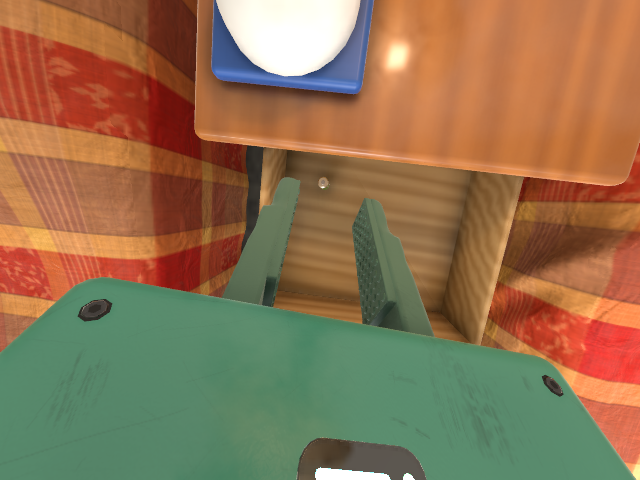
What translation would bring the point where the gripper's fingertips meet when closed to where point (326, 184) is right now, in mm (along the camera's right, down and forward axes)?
(3, -43, 149)

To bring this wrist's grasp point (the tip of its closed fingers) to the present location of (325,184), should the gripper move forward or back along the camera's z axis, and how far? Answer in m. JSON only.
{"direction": "forward", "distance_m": 0.149}

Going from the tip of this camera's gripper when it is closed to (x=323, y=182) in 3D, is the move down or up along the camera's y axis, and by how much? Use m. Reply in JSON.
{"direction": "up", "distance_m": 0.045}

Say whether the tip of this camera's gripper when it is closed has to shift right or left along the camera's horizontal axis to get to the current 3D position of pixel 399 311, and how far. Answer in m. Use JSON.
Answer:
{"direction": "right", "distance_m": 0.020}

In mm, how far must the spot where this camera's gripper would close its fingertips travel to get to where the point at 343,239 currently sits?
213

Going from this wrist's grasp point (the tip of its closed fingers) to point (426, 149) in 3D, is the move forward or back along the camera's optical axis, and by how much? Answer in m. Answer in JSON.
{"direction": "forward", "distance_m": 0.057}

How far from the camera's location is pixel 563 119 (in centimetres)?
19.1

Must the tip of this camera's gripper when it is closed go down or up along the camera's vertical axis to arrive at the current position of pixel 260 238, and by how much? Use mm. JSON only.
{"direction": "down", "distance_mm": 28}

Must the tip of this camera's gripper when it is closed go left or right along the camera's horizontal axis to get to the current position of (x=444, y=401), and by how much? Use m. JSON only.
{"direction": "right", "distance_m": 0.018}

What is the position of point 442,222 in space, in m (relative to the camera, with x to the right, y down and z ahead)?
(0.182, -0.026, 0.340)

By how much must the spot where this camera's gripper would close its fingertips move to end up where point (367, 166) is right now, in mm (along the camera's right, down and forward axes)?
(64, -79, 190)

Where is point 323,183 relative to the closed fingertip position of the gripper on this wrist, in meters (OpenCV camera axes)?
(-0.001, -0.044, 0.148)

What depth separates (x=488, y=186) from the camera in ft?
0.941

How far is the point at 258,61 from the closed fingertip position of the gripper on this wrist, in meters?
0.122

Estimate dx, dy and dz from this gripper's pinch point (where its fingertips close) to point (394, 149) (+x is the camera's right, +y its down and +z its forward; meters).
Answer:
(0.060, -0.052, 0.058)

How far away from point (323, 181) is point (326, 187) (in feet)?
0.057

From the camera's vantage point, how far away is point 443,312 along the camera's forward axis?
0.353m

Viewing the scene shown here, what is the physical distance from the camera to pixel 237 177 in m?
0.790
